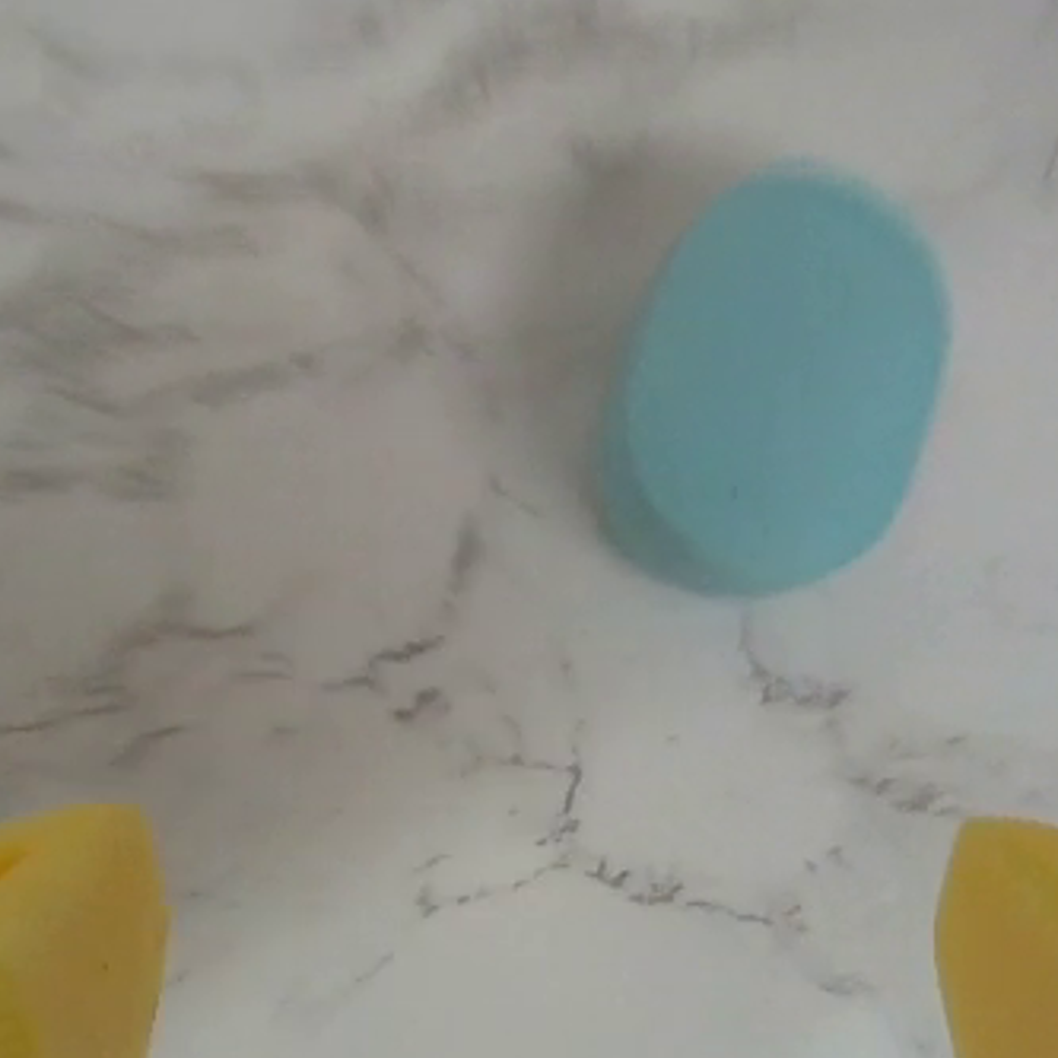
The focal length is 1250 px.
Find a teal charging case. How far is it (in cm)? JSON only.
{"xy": [776, 382], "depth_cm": 16.1}
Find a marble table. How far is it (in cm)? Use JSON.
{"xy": [11, 373], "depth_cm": 16.2}
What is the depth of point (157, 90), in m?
0.177
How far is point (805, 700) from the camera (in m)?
0.178
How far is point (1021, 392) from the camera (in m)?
0.201
